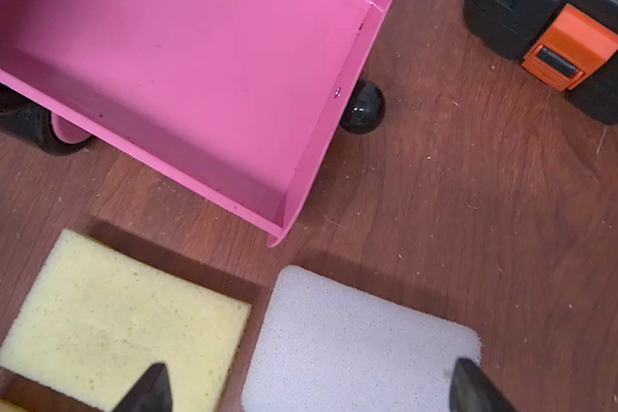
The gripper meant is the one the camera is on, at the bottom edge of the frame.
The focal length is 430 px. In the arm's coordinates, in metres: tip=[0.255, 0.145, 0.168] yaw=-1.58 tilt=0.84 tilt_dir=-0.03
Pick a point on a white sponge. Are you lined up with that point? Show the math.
White sponge: at (359, 364)
Where the gripper would land if it went straight down: (308, 352)
Error right in the picture ≈ 0.027 m
Error up in the picture ≈ -0.006 m
Picture right, in the arm's axes = (cos(yaw), sin(yaw)) = (cos(-1.58), sin(-1.58)) = (-0.009, -1.000)
Picture up, in the arm's axes = (-sin(yaw), cos(yaw)) = (1.000, -0.009)
Move = error right × picture right + error up × picture up = 0.027 × (-0.009, -1.000) + (-0.006) × (1.000, -0.009) = (-0.006, -0.027) m
New position = tip + move = (0.255, 0.145) + (-0.006, -0.027) = (0.249, 0.118) m
Length of the move = √((-0.006)² + (-0.027)²) = 0.028 m
Lined up (within 0.02 m)? 0.028 ≥ 0.02, so no
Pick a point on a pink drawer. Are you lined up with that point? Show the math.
Pink drawer: at (174, 18)
Where the gripper would land if it went straight down: (308, 352)
Error right in the picture ≈ -0.077 m
Error up in the picture ≈ 0.160 m
Picture right, in the arm's axes = (cos(yaw), sin(yaw)) = (cos(-1.58), sin(-1.58)) = (-0.009, -1.000)
Picture up, in the arm's axes = (-sin(yaw), cos(yaw)) = (1.000, -0.009)
Move = error right × picture right + error up × picture up = -0.077 × (-0.009, -1.000) + 0.160 × (1.000, -0.009) = (0.161, 0.076) m
New position = tip + move = (0.255, 0.145) + (0.161, 0.076) = (0.416, 0.221) m
Length of the move = √(0.161² + 0.076²) = 0.178 m
Lined up (within 0.02 m)? 0.178 ≥ 0.02, so no
